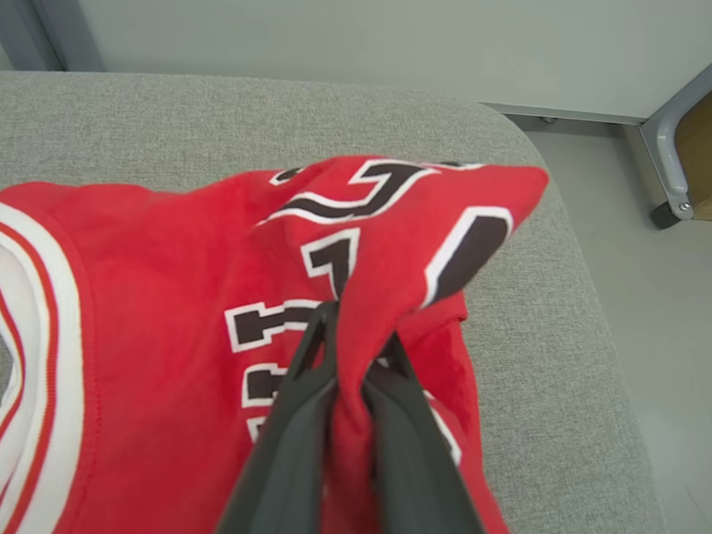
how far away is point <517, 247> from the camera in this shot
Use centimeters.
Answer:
27.5cm
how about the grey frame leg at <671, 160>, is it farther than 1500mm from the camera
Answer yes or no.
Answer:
no
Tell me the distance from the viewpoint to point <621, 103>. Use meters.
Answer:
0.762m
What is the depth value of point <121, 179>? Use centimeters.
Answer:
22.1cm
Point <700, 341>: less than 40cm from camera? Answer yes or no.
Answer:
no
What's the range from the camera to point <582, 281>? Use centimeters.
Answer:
27.3cm
